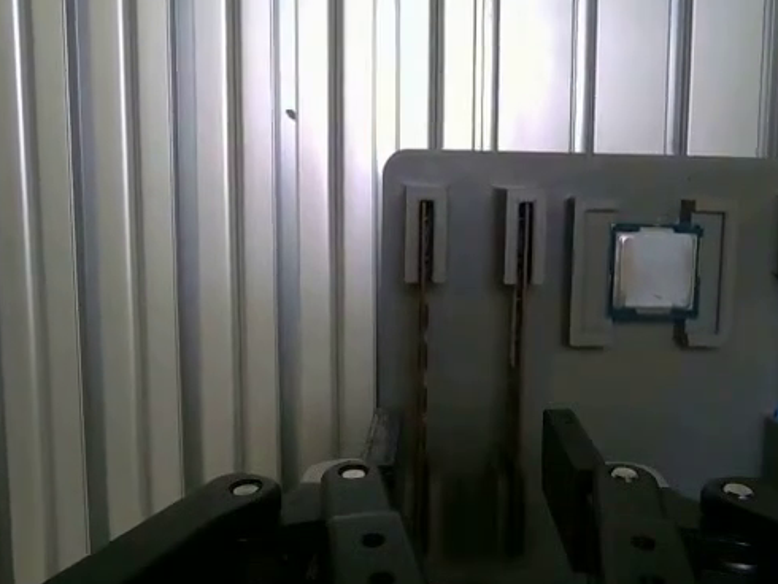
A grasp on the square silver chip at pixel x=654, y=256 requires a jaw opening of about 3 centimeters.
